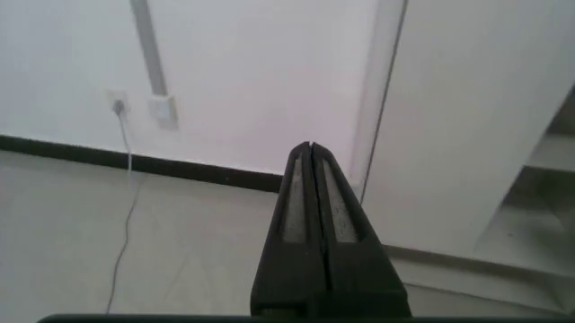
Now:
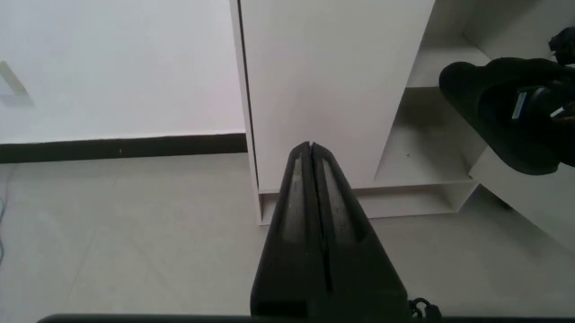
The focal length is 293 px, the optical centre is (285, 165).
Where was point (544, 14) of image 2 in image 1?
out of view
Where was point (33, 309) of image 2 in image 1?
[140, 298]
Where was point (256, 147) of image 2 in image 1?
[368, 196]
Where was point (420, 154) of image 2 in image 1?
[523, 236]
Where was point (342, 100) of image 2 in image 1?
[460, 168]
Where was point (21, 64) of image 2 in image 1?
[183, 98]
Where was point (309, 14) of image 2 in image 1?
[449, 93]
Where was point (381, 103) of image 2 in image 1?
[497, 176]
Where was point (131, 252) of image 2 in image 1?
[225, 269]
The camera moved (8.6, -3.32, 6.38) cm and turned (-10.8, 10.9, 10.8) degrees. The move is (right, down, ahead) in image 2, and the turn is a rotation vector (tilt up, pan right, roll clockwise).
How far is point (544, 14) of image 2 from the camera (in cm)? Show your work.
Same point in image 1: out of view, so can't triangulate
Estimated depth ≈ 40.3 cm
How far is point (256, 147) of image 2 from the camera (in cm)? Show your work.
Same point in image 1: (368, 196)
Lens distortion: small
With the camera's turn undone = (368, 196) rotated by (10.8, -10.9, -10.8) degrees = (310, 130)
Parallax in x = 310 − 256 = 54 px
Pixels from centre = 310 − 285 = 25 px
Depth = (focal length × move right − pixels from centre × move ahead) / parallax = (293 × 8.6 − 25 × 6.38) / 54 = (2519.8 − 159.5) / 54 = 2360.3 / 54 = 43.7 cm
